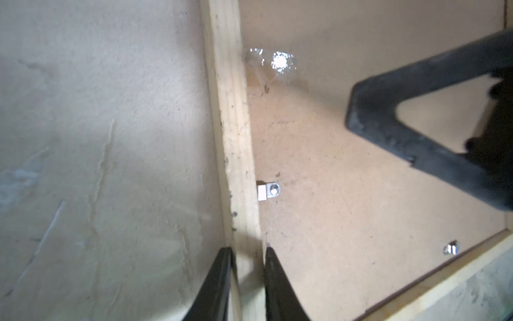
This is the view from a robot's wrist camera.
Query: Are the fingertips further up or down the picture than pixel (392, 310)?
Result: up
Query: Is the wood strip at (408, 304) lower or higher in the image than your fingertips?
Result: lower
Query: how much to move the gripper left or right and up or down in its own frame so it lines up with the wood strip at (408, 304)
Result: 0.136 m right, 0.083 m down
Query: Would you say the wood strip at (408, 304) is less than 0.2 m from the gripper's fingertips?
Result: yes
